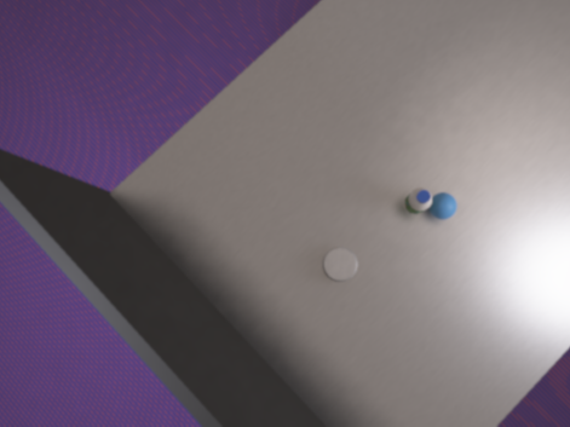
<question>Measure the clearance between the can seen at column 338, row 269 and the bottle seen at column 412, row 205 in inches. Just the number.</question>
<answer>6.8</answer>
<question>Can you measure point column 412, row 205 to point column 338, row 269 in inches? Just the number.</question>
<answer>9.2</answer>
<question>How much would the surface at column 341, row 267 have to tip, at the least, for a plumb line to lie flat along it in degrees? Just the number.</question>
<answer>90</answer>
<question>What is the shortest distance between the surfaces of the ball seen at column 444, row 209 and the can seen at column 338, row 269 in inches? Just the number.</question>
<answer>8.4</answer>
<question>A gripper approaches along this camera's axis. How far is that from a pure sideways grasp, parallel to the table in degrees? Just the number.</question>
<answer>81</answer>
